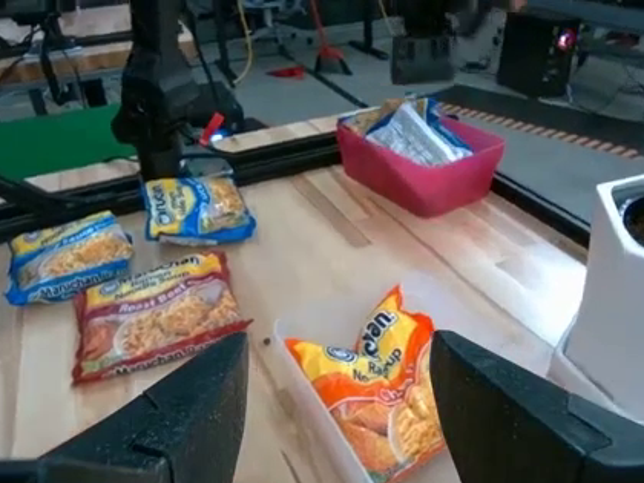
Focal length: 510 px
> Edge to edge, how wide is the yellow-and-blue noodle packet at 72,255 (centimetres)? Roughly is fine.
12 cm.
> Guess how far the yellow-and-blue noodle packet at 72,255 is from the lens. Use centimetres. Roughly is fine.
49 cm.
